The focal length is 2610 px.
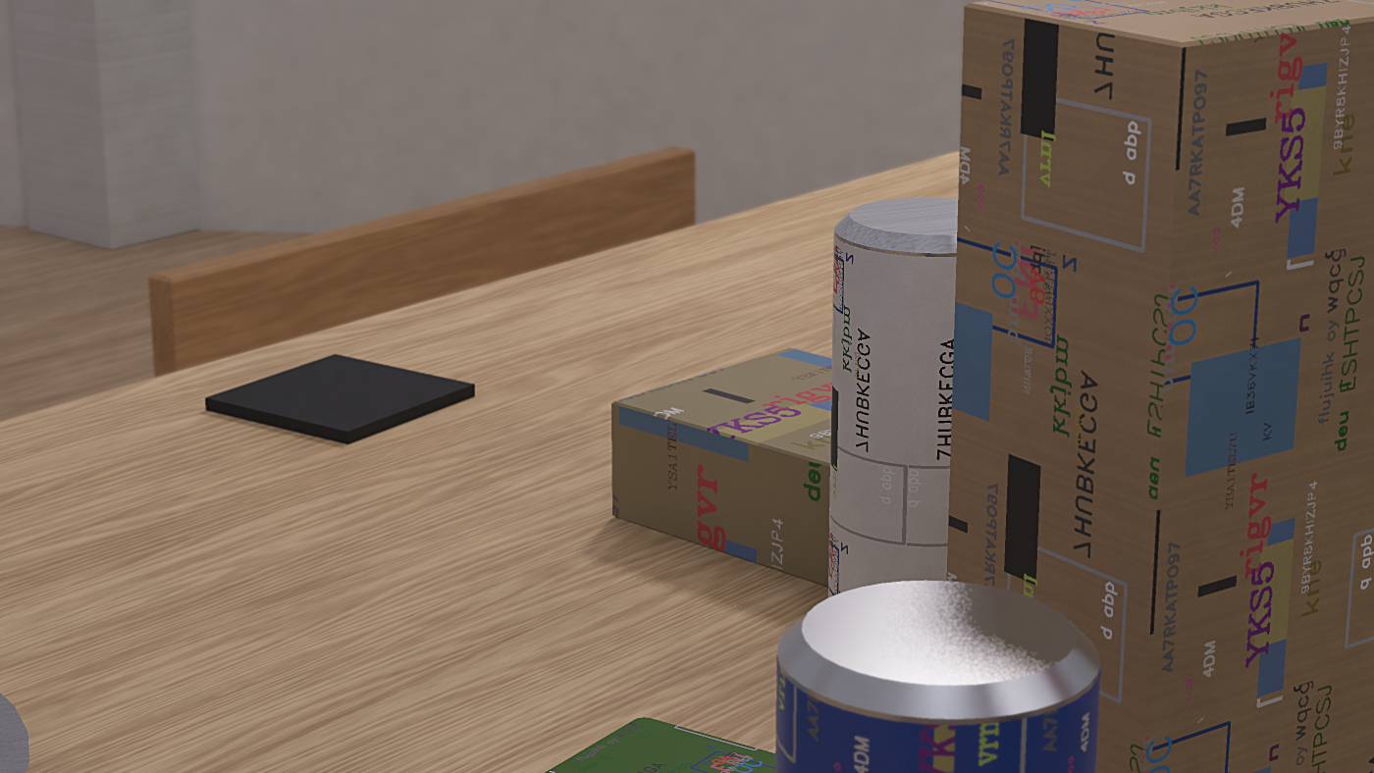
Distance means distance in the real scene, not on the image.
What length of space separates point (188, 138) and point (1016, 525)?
3681 mm

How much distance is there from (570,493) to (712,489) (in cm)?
7.6

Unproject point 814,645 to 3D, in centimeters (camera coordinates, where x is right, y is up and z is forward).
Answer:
(2.1, -4.2, 42.3)

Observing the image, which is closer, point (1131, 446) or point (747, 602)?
point (1131, 446)

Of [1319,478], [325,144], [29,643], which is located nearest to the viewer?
[1319,478]

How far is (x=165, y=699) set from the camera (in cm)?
73.2

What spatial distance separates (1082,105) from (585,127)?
11.680ft

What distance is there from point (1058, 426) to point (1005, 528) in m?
0.030

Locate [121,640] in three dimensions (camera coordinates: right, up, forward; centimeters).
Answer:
(-16.8, -7.5, 77.4)

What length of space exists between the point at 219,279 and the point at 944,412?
6.996ft

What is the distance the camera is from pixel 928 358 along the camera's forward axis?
2.289 feet

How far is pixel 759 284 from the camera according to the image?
116.8 centimetres

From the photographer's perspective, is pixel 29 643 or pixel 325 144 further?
pixel 325 144

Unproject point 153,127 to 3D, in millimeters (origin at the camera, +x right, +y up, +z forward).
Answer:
(-825, 401, 4040)

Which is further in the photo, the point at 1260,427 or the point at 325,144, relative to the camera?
the point at 325,144

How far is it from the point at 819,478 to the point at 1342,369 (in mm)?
294

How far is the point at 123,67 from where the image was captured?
3973mm

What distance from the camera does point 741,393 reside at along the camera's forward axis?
87.2 centimetres

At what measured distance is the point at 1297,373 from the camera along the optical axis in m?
0.520

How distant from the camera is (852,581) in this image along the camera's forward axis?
0.727 m

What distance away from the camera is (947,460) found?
2.317ft

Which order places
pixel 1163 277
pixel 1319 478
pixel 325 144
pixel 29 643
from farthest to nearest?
pixel 325 144, pixel 29 643, pixel 1319 478, pixel 1163 277

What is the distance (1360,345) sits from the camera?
1.737 ft
